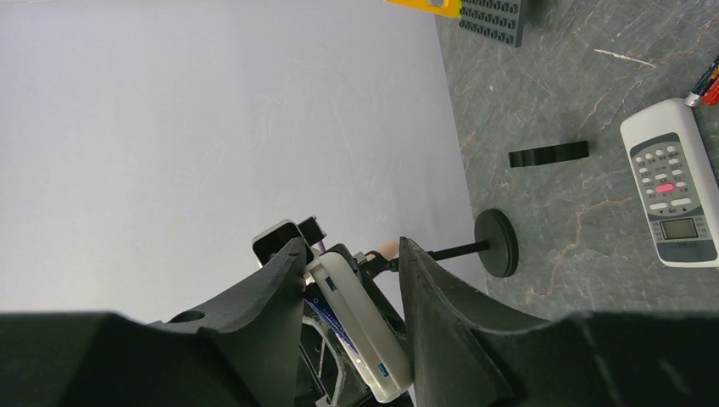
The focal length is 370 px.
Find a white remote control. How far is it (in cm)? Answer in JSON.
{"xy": [675, 178], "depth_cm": 28.7}
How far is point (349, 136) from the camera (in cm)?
72.7
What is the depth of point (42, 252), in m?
0.641
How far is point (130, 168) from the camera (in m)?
0.672
